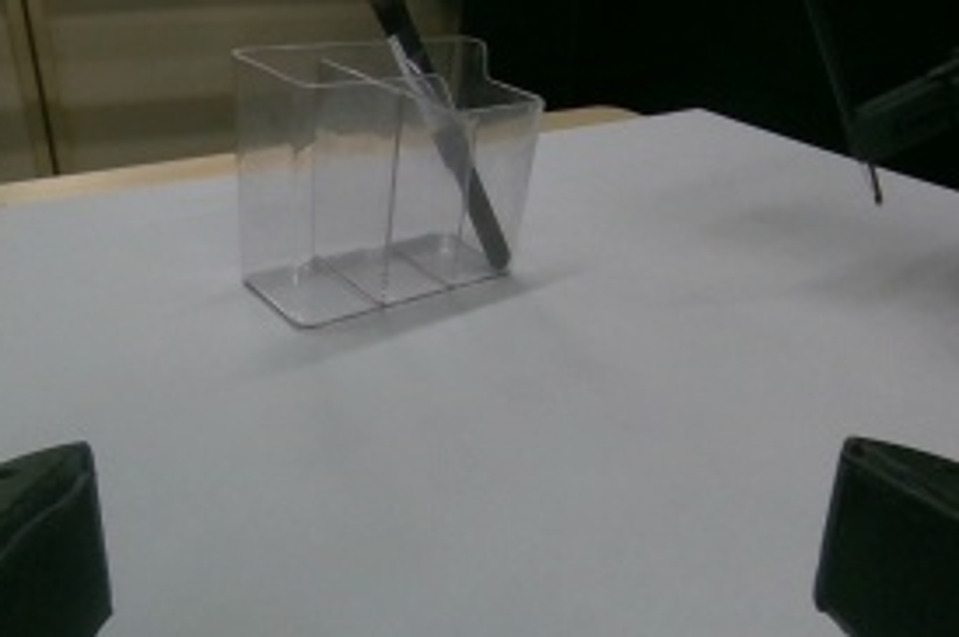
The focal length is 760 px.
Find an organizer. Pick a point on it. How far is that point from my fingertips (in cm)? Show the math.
Where the fingertips would meet: pixel (450, 470), depth ≈ 11.4 cm
Organizer: pixel (383, 148), depth ≈ 29.6 cm
Forward = object depth − fingertip depth = 29.6 − 11.4 = 18.2 cm
Right of the fingertips ≈ -1.1 cm
Down from the fingertips ≈ -11.4 cm
Straight-line distance = √(forward² + right² + down²) = √(18.2² + (-1.1)² + (-11.4)²) = 21.5 cm
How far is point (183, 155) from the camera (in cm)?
160.1
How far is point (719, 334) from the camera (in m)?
0.35
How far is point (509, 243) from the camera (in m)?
0.37
